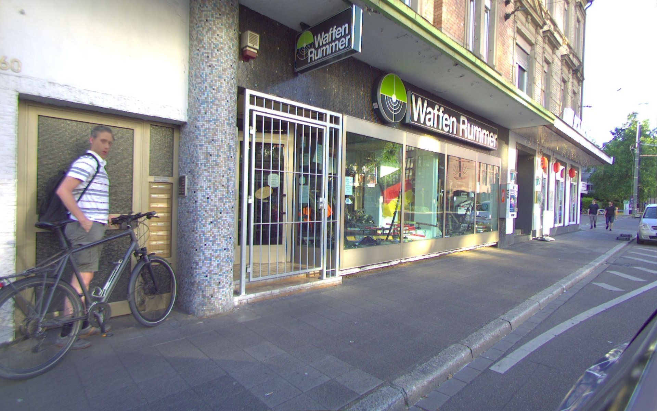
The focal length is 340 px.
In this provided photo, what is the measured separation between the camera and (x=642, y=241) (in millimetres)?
13879

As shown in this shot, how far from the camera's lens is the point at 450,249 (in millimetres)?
8329

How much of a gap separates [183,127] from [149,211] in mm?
1060

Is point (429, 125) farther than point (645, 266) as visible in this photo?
No

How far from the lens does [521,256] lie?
872 centimetres

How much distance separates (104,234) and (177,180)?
1151 millimetres

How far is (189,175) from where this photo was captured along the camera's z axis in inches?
161

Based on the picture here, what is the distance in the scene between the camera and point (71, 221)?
3.07 metres

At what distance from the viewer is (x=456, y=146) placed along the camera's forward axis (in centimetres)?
825

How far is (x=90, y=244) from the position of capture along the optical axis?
118 inches

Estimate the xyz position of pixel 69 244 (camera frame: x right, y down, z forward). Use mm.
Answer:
(-2124, 340, 2832)

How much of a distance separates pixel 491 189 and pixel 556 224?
281 inches

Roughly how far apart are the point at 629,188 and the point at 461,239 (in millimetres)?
56126

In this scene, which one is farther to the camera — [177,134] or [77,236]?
[177,134]

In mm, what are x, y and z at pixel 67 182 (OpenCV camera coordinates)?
(-2252, -158, 2977)

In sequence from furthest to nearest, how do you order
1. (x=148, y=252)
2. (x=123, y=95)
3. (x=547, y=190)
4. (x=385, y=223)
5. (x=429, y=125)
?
(x=547, y=190) → (x=385, y=223) → (x=429, y=125) → (x=148, y=252) → (x=123, y=95)

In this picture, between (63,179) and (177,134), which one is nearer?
(63,179)

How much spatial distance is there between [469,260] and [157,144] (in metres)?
6.90

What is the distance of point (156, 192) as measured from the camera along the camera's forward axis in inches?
163

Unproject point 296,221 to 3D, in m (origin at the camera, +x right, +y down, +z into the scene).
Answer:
(-0.49, 0.33, 5.98)

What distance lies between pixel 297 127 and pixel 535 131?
9698 millimetres

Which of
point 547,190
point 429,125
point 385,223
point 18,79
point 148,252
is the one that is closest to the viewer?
point 18,79

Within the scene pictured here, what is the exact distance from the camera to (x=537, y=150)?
12.9 m
